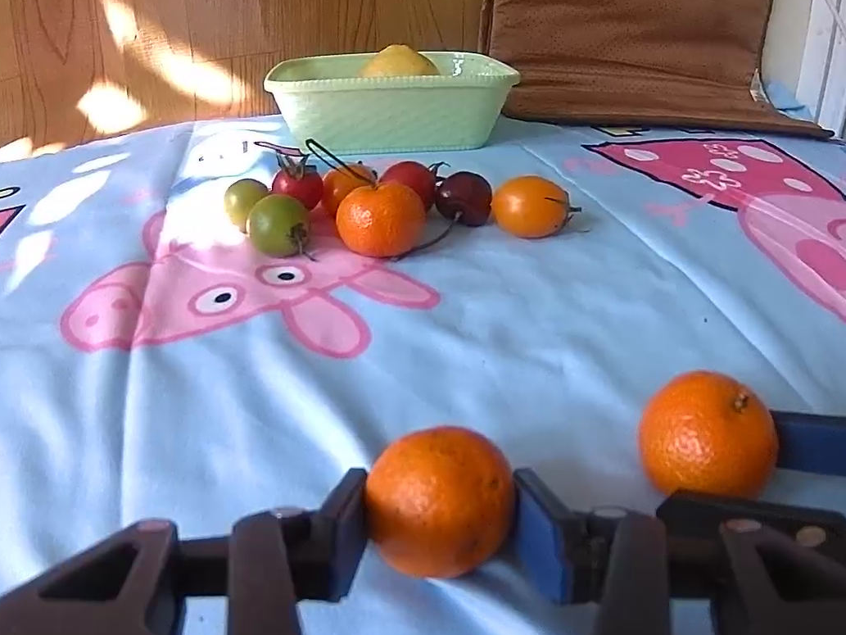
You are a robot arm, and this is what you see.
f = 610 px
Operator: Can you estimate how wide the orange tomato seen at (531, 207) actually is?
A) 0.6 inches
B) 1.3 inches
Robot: B
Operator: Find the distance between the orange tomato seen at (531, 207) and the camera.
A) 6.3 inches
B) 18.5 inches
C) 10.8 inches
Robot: C
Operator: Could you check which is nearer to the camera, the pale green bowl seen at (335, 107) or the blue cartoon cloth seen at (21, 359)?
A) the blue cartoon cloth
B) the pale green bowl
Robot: A
